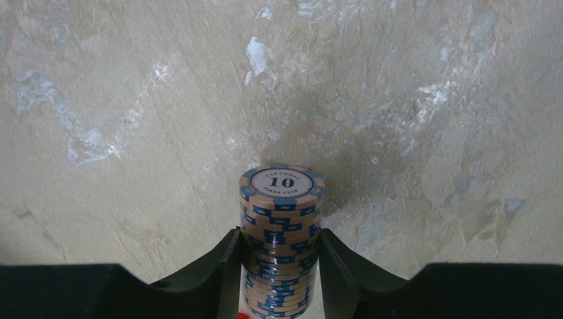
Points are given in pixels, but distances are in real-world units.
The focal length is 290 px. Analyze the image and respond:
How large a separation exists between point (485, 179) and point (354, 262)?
0.098m

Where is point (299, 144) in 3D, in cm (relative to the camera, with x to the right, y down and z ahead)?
(0.7, -1.0, 15.0)

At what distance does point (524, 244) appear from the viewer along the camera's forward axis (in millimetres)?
156

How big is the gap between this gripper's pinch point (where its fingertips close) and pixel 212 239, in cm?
5.6

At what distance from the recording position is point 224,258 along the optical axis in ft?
0.326

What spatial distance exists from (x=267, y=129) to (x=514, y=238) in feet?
0.479

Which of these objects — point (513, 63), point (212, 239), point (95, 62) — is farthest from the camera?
point (212, 239)

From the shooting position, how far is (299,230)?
12.1 cm

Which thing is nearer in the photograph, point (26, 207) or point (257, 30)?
point (257, 30)

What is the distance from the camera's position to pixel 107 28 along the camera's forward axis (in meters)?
0.139

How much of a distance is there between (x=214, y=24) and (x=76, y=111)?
0.093 metres

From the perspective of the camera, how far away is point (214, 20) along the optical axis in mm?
132

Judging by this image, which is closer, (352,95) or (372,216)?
(352,95)

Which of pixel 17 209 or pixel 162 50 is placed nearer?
pixel 162 50

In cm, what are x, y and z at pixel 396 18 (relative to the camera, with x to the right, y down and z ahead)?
(4.8, -6.2, 12.4)

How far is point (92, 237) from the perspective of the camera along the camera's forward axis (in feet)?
0.623

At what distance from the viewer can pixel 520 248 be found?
0.157m

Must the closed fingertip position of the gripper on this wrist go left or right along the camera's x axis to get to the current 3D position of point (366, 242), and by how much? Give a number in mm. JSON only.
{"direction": "right", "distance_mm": 49}

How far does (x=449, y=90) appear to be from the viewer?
132 mm

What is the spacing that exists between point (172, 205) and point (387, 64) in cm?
14.1

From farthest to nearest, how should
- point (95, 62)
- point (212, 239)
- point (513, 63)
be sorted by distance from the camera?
1. point (212, 239)
2. point (95, 62)
3. point (513, 63)

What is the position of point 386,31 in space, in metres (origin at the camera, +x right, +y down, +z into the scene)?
(0.044, -0.058, 0.126)

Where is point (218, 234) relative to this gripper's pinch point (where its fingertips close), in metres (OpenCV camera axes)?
(-0.039, 0.008, 0.031)

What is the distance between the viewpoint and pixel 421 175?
148 millimetres

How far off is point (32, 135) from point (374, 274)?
19.9 centimetres

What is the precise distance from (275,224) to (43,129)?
150 millimetres

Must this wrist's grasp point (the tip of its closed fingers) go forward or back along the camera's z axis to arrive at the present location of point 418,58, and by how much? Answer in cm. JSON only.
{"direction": "back", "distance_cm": 1.8}
